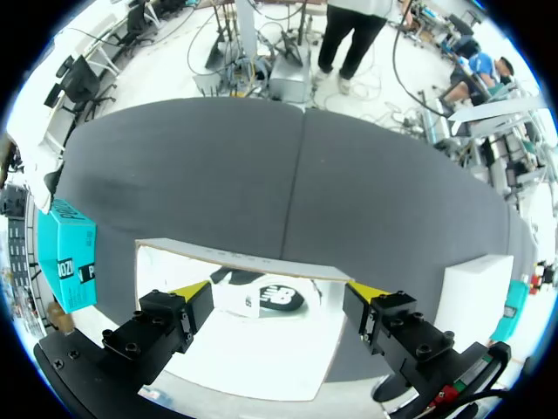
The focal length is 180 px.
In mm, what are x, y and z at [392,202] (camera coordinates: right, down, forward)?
(256, -27, 366)

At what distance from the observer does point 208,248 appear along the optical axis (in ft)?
1.148

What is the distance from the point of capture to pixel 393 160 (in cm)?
37.5

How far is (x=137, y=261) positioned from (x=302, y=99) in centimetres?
120.7

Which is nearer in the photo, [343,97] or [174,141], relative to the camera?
[174,141]

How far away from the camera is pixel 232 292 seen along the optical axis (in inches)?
10.27

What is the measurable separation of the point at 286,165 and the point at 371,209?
0.205 m

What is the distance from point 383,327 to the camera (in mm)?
59

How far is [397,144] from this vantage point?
14.92 inches

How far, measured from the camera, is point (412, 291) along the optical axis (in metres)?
0.347

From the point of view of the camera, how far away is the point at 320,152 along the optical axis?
0.373 meters

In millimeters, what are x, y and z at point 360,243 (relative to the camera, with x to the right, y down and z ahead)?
(167, 59, 357)

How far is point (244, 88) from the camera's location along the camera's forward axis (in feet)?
3.375

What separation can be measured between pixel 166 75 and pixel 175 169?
6.173 feet

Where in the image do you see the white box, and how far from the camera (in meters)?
(234,261), 0.278 meters

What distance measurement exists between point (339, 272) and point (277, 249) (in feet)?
0.416

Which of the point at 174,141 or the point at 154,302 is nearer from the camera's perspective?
the point at 154,302

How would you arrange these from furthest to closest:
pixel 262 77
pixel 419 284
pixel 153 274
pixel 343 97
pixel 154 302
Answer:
pixel 343 97 > pixel 262 77 > pixel 419 284 > pixel 153 274 > pixel 154 302
